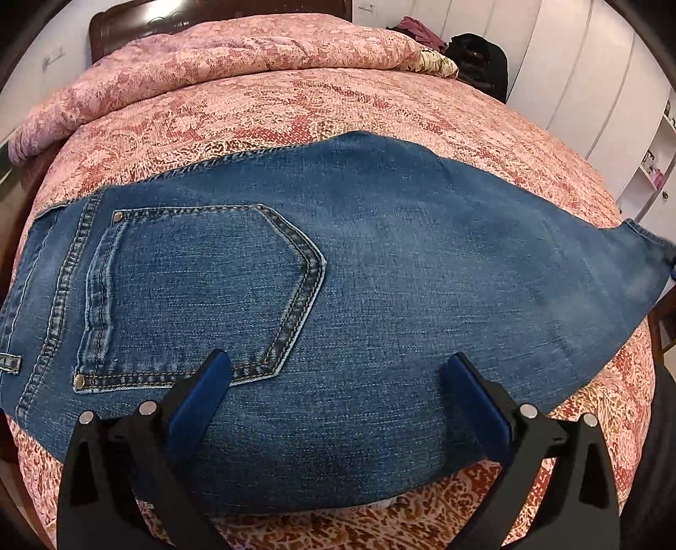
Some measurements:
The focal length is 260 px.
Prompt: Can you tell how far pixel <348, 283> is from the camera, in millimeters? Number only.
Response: 124

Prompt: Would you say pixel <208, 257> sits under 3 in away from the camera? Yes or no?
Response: no

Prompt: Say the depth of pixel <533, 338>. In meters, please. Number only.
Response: 0.123

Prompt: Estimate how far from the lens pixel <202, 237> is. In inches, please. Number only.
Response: 4.9

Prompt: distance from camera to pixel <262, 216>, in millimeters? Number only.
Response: 135

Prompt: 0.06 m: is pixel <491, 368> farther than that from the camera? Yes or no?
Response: yes

